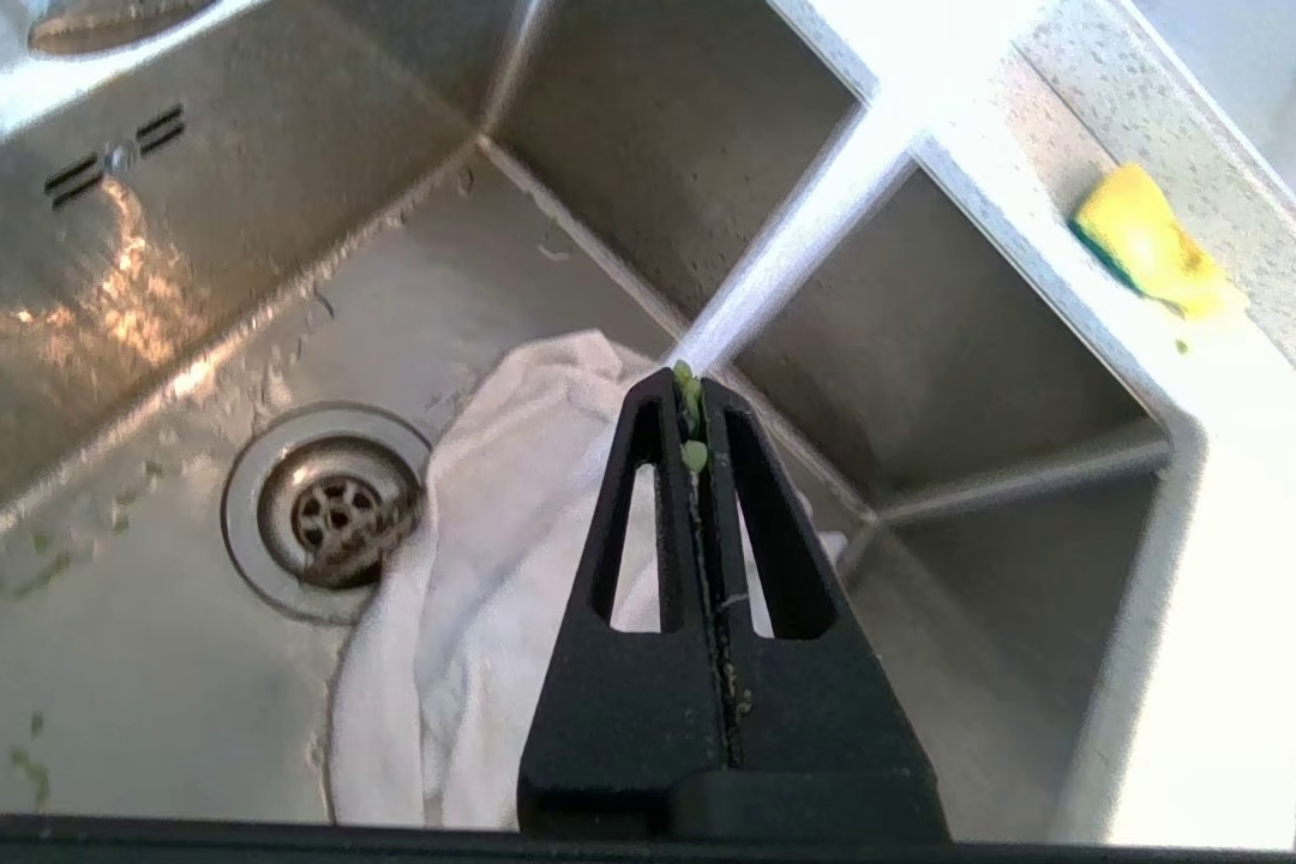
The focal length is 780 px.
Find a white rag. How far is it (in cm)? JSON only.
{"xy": [493, 528], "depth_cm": 45.5}
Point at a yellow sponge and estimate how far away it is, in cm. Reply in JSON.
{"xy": [1145, 241], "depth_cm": 39.4}
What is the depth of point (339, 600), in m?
0.417
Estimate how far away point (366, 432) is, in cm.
44.7
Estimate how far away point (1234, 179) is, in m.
0.418
